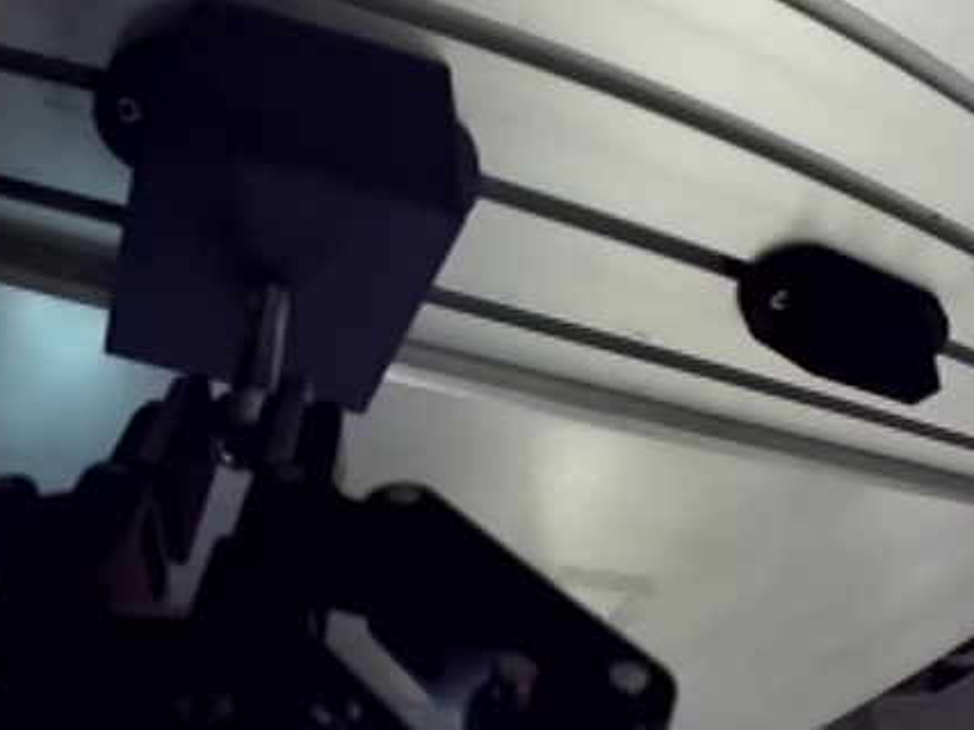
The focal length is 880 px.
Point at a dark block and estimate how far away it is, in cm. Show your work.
Position in the image: (293, 144)
Opposite edges: (136, 171), (451, 243)
Size in the image = sqrt((451 - 136)^2 + (243 - 171)^2) = 323 px
Actual size: about 7.3 cm
Distance from the camera = focal length * actual size / size in the image = 880 * 7.3 / 323 = 19.9 cm
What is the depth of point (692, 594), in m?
0.45
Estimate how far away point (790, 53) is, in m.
0.23
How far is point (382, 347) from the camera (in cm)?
22.4
